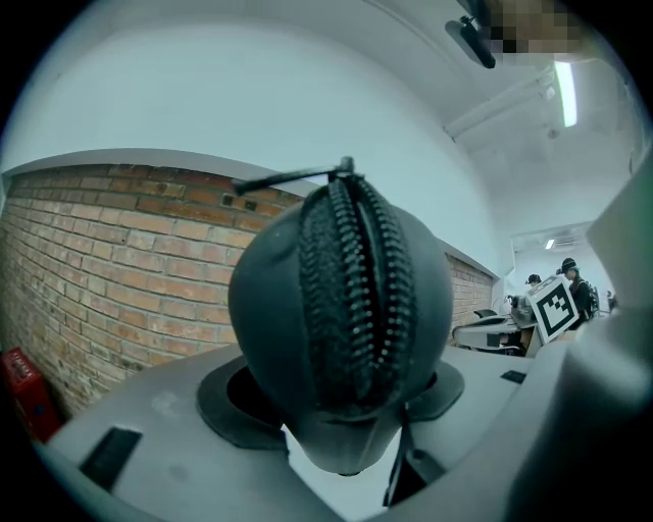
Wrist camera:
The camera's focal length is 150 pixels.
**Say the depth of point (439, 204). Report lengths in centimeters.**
72.8

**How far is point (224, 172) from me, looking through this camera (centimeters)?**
36.4

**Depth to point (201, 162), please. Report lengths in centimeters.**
30.6

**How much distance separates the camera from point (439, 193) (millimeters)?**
748

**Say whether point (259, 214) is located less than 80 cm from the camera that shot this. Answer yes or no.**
Yes

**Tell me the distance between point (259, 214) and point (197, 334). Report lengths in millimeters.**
422

